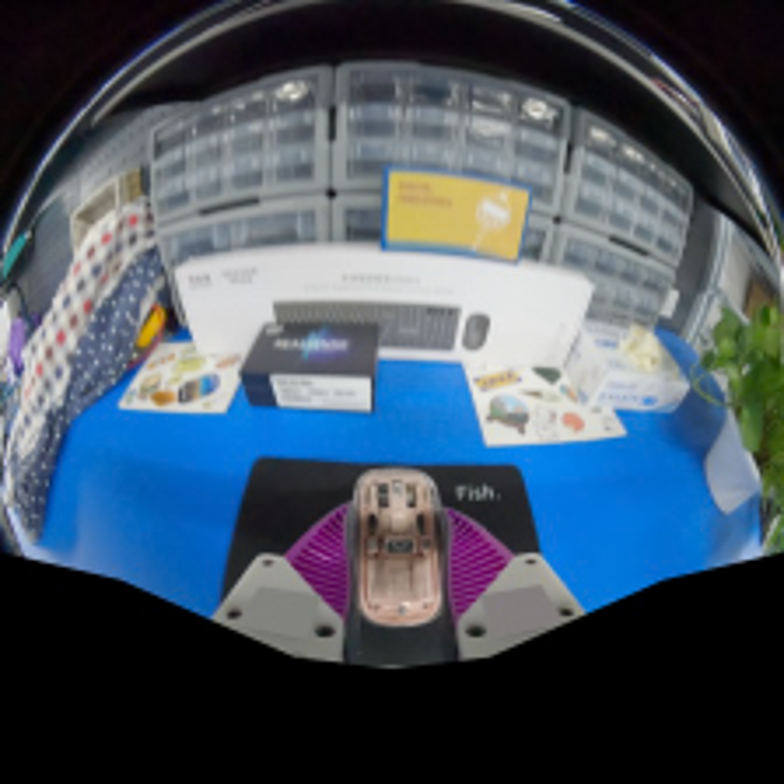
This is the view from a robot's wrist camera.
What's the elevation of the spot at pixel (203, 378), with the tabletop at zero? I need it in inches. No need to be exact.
0 inches
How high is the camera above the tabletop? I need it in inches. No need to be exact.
10 inches
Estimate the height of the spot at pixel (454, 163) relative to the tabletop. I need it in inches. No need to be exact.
10 inches
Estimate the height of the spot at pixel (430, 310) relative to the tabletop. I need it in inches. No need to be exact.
3 inches
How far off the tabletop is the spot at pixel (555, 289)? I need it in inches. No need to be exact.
5 inches
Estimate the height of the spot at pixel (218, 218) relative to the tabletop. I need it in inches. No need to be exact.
7 inches
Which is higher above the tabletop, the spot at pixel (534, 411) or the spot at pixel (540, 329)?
the spot at pixel (540, 329)
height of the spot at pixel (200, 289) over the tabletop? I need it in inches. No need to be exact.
4 inches
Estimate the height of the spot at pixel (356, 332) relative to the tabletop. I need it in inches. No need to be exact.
2 inches
